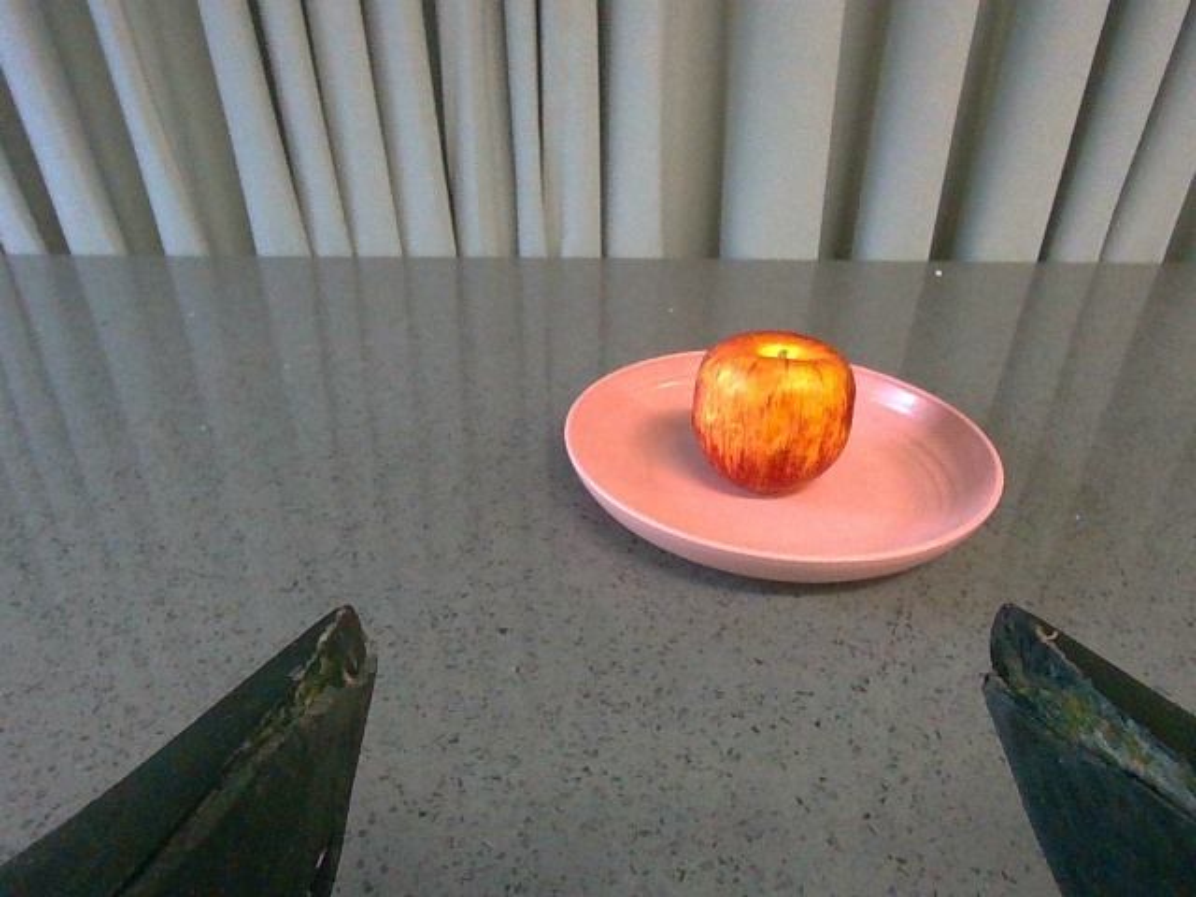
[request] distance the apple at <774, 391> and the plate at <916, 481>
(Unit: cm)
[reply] 9.6 cm.
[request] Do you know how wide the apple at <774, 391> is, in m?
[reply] 0.068 m.
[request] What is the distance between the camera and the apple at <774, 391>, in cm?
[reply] 30.3 cm.
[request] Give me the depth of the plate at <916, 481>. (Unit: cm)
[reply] 34.6 cm.
